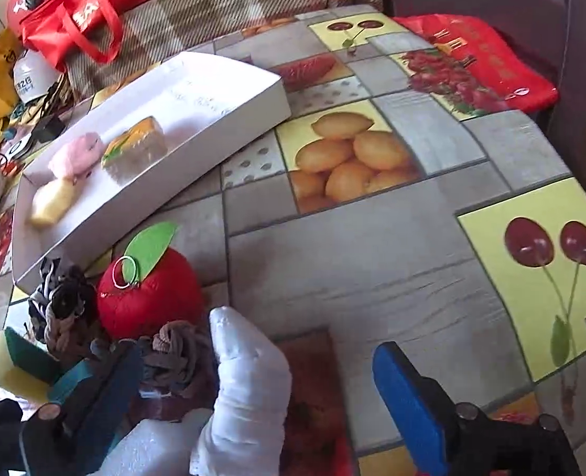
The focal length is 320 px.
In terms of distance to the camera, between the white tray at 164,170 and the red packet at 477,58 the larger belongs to the red packet.
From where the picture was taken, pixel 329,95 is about thirty-one centimetres away.
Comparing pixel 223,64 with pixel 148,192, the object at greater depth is pixel 223,64.
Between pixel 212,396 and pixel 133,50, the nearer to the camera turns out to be pixel 212,396.
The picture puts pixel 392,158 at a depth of twenty-four centimetres.
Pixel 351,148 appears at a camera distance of twenty-six centimetres.
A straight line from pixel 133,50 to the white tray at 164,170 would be fifty-seven centimetres long.
